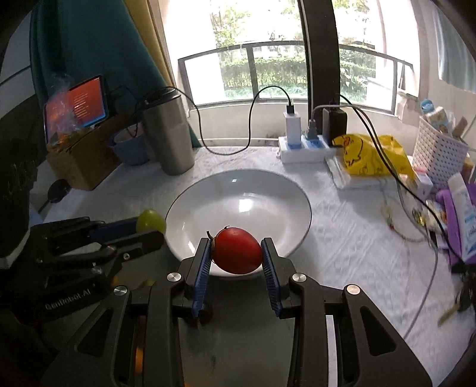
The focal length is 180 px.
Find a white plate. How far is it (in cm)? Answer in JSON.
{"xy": [263, 203], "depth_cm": 25.0}
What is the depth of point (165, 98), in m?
0.272
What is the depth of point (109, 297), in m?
0.056
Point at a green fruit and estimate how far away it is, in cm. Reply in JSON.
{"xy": [149, 221], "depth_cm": 14.5}
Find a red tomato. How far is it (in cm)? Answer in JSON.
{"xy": [237, 251], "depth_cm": 10.5}
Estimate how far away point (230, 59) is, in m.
1.445
